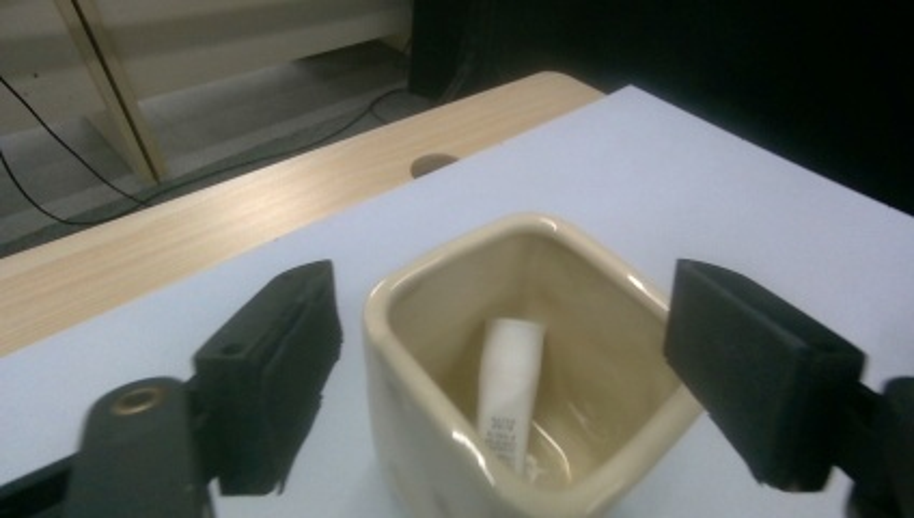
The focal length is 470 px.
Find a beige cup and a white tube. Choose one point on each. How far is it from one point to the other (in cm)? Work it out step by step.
Beige cup: pixel (522, 270), depth: about 17.4 cm
White tube: pixel (511, 350), depth: about 17.8 cm
Difference in the image plane: about 3.1 cm
Depth difference = 17.8 - 17.4 = 0.4 cm
Distance = sqrt(difference in the image plane^2 + depth difference^2) = sqrt(3.1^2 + 0.4^2) = 3.1 cm
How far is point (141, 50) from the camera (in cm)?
112.4
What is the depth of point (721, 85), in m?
0.835
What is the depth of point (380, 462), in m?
0.191
